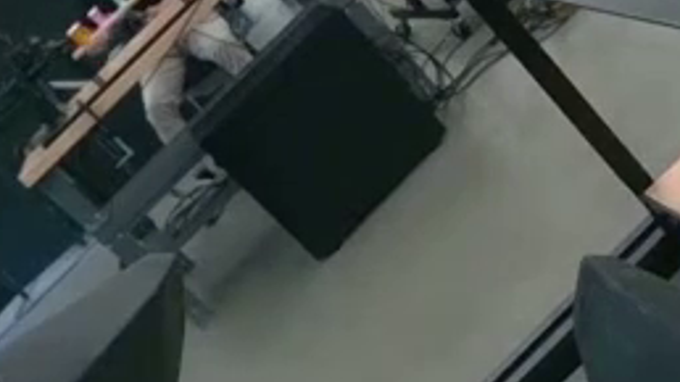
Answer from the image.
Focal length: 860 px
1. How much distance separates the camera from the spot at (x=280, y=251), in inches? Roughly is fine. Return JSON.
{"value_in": 106}
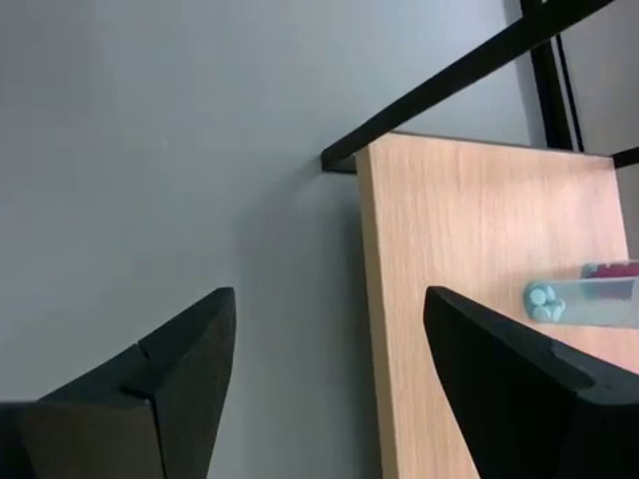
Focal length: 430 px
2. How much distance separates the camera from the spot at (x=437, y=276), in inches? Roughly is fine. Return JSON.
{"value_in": 8}
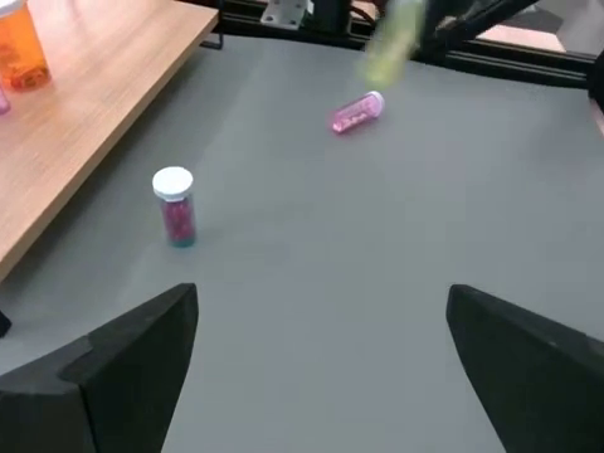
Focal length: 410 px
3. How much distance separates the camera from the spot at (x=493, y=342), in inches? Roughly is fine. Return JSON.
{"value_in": 3}
